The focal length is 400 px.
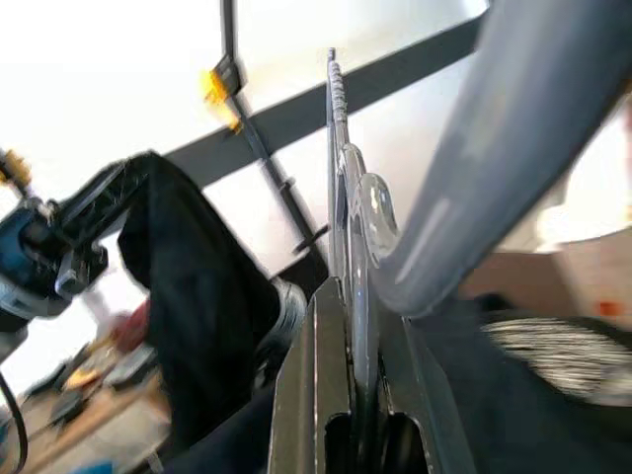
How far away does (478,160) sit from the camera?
0.04m

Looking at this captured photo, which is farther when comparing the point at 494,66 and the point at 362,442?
the point at 362,442

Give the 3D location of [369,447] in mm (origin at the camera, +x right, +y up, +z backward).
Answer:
(9, -36, -65)

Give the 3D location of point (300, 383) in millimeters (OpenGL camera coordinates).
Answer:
(-2, -26, -66)

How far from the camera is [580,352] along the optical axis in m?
0.23

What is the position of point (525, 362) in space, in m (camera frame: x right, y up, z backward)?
(0.119, -0.075, -0.220)

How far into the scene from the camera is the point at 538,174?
4.3cm

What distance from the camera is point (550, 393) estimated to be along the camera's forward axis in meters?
0.20

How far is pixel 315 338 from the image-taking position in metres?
0.07

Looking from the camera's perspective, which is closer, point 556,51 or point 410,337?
point 556,51

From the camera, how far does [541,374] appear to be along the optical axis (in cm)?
21.2

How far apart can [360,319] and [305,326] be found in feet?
0.05

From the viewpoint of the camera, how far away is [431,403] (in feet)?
0.21

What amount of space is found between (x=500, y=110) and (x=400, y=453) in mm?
52

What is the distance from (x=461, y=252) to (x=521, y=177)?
1.1 cm

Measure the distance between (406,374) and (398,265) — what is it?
0.02 m

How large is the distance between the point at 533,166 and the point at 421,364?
0.133 ft

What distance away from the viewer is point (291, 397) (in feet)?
0.21

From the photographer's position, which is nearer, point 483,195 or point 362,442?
point 483,195

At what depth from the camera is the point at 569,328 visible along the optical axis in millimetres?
249
